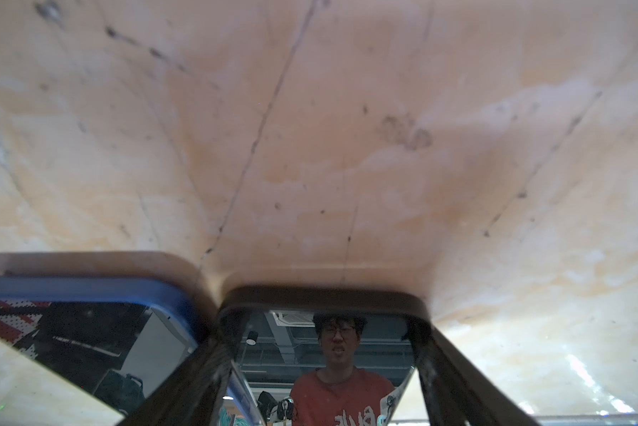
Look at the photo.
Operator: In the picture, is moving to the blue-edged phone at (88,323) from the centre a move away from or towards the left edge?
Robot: Towards
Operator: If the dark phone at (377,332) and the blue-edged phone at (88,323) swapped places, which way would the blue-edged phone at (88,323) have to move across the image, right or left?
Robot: Right
